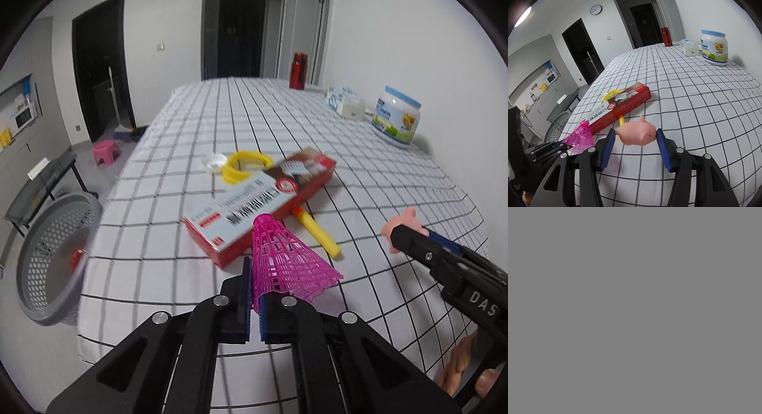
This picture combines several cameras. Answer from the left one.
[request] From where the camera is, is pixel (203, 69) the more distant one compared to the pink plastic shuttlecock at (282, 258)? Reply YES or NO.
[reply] YES
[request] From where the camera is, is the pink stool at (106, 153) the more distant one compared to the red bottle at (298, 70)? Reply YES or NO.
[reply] YES
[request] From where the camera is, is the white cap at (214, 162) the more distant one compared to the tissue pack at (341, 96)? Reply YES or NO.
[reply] NO
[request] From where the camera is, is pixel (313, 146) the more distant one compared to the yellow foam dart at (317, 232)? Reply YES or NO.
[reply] YES
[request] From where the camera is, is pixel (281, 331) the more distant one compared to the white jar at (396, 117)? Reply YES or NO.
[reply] NO
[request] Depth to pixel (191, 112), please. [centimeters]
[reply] The camera is 45.0 centimeters from pixel (191, 112).
